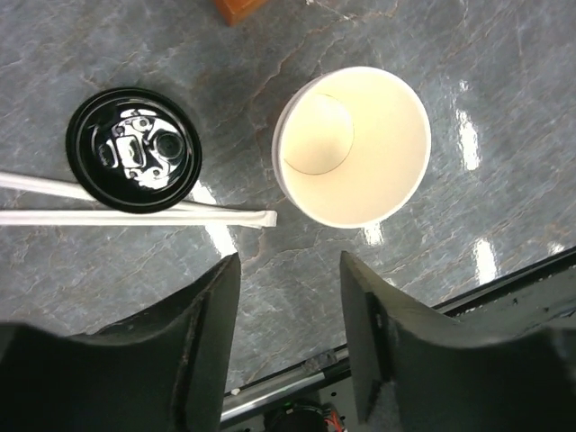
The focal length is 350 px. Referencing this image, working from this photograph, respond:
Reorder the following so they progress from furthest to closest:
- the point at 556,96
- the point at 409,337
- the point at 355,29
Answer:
1. the point at 556,96
2. the point at 355,29
3. the point at 409,337

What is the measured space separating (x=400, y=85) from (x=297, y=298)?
0.222 m

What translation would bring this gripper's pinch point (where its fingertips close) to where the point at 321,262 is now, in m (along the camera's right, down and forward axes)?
(0.029, 0.024, 0.186)

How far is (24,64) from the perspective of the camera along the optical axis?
0.777ft

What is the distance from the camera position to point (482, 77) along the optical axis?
1.006 feet

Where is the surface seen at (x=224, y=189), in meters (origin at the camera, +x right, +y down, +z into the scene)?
(-0.057, -0.023, 0.294)

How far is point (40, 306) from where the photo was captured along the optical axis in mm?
295

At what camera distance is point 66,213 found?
27.0 cm

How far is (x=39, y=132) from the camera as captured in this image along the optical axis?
0.252m

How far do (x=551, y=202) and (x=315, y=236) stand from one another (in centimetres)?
25.8

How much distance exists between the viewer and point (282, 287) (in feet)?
1.104

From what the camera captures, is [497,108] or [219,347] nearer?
[219,347]

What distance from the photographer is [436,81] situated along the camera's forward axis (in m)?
0.299

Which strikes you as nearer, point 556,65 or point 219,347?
point 219,347

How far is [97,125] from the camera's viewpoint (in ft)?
0.810

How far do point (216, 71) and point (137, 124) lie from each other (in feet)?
0.231

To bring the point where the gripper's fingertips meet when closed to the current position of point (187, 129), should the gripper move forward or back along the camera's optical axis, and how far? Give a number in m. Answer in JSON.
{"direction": "forward", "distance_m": 0.104}

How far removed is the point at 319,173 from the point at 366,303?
0.203m

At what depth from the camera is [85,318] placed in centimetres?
30.7

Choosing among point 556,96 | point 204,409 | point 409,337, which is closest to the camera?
point 409,337

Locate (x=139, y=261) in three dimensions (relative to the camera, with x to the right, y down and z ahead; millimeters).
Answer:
(-131, 38, 299)

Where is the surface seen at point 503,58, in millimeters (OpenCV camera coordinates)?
(184, -138, 305)

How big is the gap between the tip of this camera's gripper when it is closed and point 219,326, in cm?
5.0

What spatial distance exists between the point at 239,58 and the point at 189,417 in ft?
0.811

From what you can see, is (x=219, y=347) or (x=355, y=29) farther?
(x=355, y=29)

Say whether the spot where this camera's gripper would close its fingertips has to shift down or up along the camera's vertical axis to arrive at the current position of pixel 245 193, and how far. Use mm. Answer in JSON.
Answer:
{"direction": "up", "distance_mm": 38}

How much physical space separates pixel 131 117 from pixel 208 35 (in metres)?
0.081
